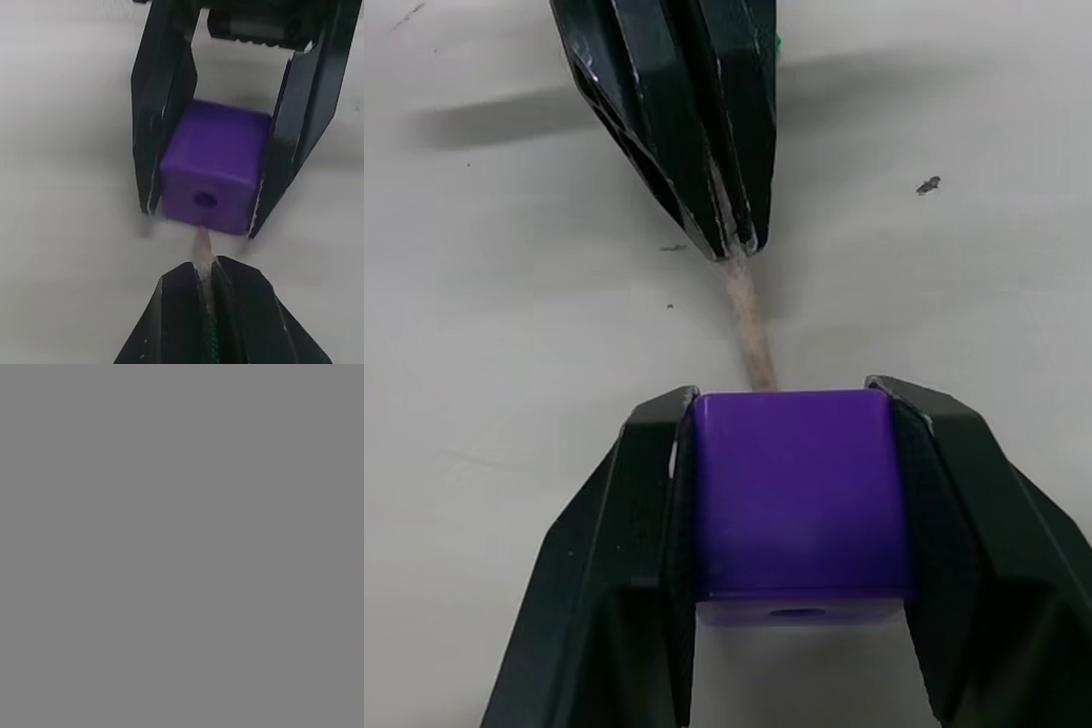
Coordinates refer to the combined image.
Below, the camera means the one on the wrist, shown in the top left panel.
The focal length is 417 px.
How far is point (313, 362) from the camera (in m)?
0.064
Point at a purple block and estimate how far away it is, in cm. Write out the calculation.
Pixel: (215, 179)
Opposite edges: (198, 225), (226, 106)
Size in the image = √((226 - 198)² + (225 - 106)²) = 122 px
True size ≈ 4.1 cm
Depth = focal length · true size / size in the image = 417 · 4.1 / 122 = 14.0 cm
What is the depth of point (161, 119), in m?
0.124
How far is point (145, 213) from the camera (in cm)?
14.2
